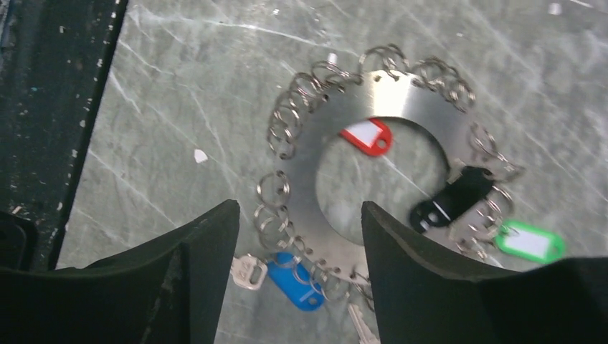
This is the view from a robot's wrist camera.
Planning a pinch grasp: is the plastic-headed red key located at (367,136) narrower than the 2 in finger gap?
yes

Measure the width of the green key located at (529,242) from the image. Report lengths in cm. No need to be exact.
It's about 2 cm across.

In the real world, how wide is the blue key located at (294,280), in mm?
It measures about 22 mm.

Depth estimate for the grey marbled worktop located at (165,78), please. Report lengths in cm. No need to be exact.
Its depth is about 20 cm.

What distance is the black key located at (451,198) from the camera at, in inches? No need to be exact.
The depth is 8 in.

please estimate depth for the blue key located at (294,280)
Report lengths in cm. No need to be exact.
Approximately 21 cm.

